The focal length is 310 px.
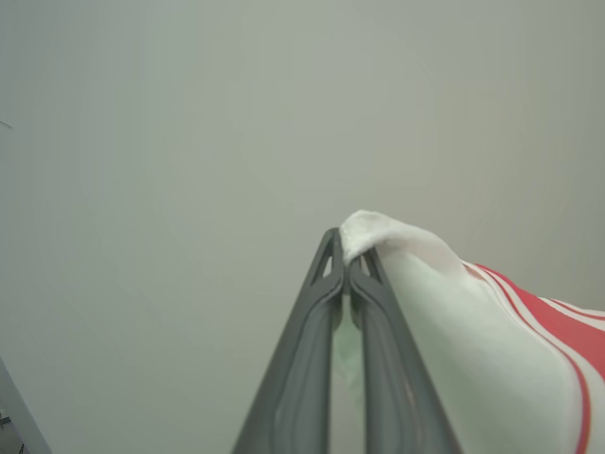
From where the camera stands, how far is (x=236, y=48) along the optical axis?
0.369 m

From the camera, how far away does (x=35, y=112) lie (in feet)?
1.197

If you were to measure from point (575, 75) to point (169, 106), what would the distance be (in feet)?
1.876

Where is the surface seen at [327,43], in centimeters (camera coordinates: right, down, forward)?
(3.1, -22.9, 37.2)

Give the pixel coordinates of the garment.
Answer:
(498,341)

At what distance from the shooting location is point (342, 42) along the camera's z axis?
0.373 metres

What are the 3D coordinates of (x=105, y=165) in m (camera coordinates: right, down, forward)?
(-0.228, -0.072, 0.372)

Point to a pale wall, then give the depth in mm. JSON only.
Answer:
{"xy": [182, 157], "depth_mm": 376}

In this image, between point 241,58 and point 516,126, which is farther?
point 516,126

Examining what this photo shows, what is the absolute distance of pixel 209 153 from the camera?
37.7 centimetres

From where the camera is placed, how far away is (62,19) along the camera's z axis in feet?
1.181

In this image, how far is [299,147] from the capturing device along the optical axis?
14.97 inches

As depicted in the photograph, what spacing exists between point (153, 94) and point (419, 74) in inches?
13.09

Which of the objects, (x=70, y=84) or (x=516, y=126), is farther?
(x=516, y=126)

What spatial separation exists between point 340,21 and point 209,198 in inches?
10.96

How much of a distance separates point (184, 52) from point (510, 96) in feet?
1.433

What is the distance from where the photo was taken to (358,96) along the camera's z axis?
0.379 m

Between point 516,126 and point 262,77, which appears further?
point 516,126

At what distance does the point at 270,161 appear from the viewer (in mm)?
381
